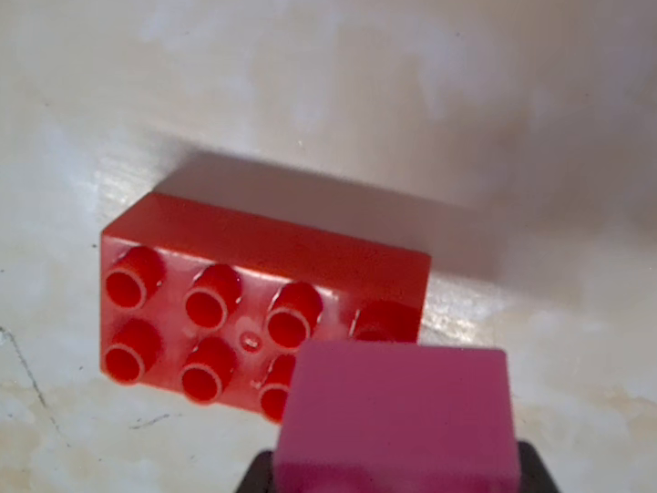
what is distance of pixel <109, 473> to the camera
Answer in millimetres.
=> 183
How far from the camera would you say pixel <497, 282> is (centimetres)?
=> 13.1
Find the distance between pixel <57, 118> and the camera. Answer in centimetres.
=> 14.0
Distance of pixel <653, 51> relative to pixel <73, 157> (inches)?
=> 4.9
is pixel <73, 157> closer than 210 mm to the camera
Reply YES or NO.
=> YES
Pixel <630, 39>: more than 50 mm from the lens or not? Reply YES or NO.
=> YES
